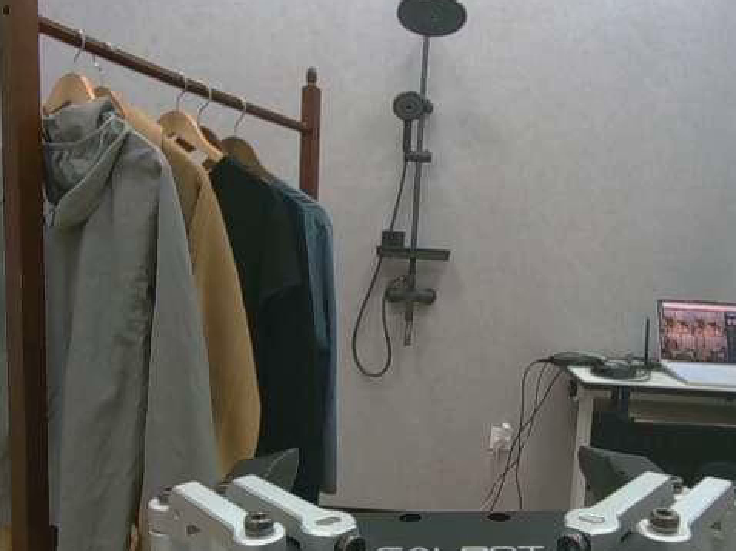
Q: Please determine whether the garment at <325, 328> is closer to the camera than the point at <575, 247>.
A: Yes.
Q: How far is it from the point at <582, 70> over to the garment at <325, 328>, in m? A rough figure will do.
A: 1.61
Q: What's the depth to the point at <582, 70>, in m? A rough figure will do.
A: 2.26
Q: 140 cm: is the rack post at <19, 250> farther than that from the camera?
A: No.
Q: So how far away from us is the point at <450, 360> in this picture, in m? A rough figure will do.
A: 2.34
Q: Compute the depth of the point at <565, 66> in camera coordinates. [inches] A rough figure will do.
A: 89
